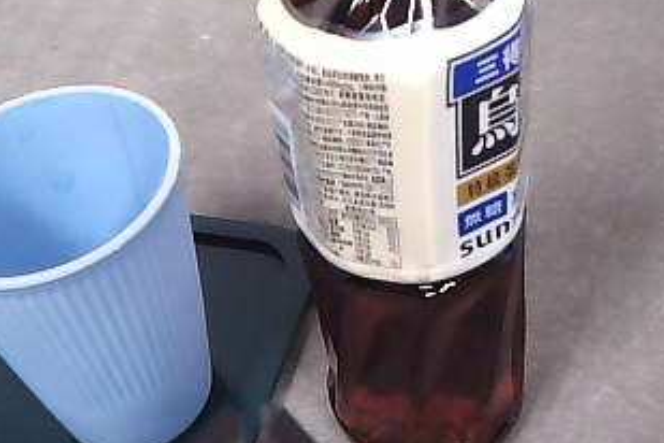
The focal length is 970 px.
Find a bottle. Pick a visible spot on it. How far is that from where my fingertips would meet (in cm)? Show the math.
Where the fingertips would meet: pixel (254, 440), depth: about 12.3 cm
Bottle: pixel (394, 11), depth: about 19.6 cm
Forward = object depth - fingertip depth = 19.6 - 12.3 = 7.3 cm
Right of the fingertips: about 2.9 cm
Down from the fingertips: about -6.9 cm
Distance = sqrt(forward^2 + right^2 + down^2) = sqrt(7.3^2 + 2.9^2 + (-6.9)^2) = 10.5 cm
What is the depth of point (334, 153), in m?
0.218
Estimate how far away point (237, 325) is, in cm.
36.2
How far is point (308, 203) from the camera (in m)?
0.241
